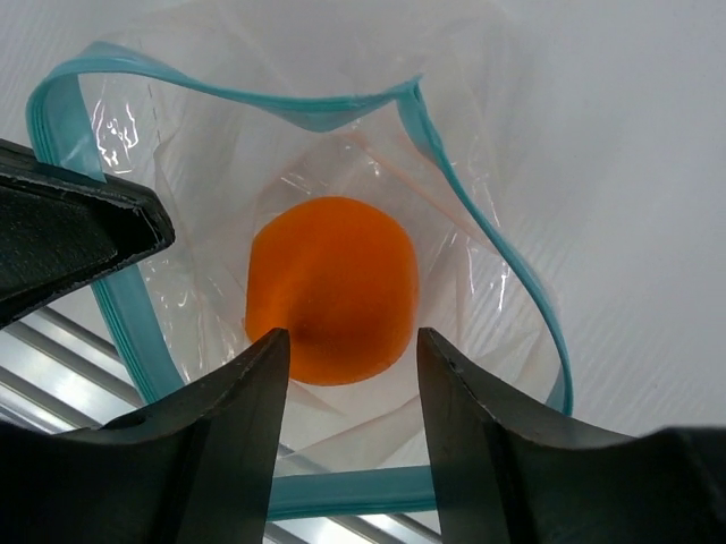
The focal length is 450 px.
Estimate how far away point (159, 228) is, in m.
0.11
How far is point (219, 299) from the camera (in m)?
0.23
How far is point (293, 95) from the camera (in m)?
0.21
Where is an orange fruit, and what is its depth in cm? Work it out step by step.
Position in the image: (334, 271)
Opposite edges: (327, 384), (338, 197)
Size in the image = sqrt((338 - 327)^2 + (384 - 197)^2) = 187 px
Actual size ≈ 6.9 cm
Depth = focal length * actual size / size in the image = 450 * 6.9 / 187 = 16.6 cm
